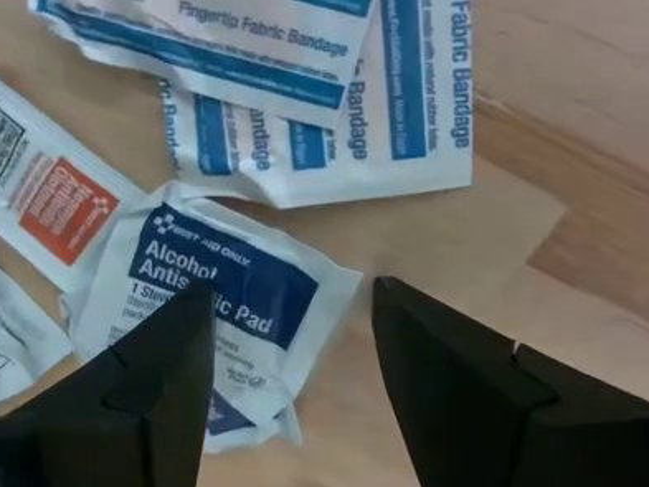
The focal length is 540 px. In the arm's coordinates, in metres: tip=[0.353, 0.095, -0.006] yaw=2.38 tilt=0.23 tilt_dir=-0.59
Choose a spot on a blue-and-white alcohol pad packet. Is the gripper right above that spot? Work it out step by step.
Blue-and-white alcohol pad packet: at (243, 278)
Where the gripper would land: (313, 300)
Gap right in the image ≈ -0.015 m
Gap up in the image ≈ 0.004 m
Image right, in the arm's axes = (cos(yaw), sin(yaw)) = (cos(2.38), sin(2.38)) = (-0.724, 0.690)
Image up, in the arm's axes = (-sin(yaw), cos(yaw)) = (-0.690, -0.724)
Move = gap right * image right + gap up * image up = -0.015 * (-0.724, 0.690) + 0.004 * (-0.690, -0.724) = (0.008, -0.013) m
Target = tip + move = (0.353, 0.095) + (0.008, -0.013) = (0.361, 0.082) m
Distance to move = sqrt(0.008^2 + (-0.013)^2) = 0.015 m
Lined up (within 0.02 m)? 0.015 < 0.02, so yes
